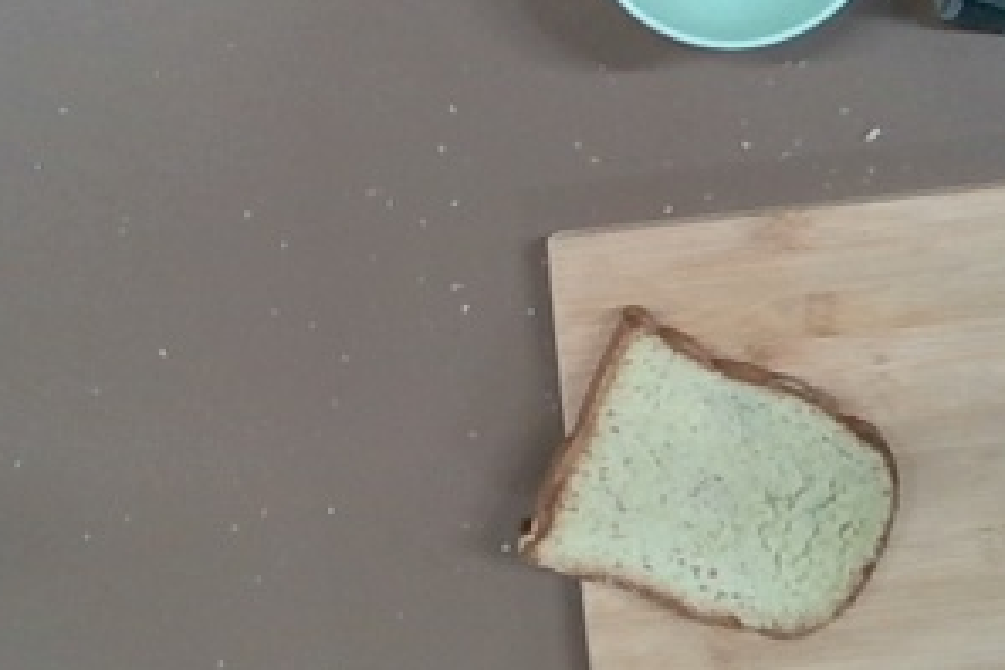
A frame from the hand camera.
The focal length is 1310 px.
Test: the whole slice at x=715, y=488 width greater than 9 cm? Yes.
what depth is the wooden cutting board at I'd say 54.6 cm.
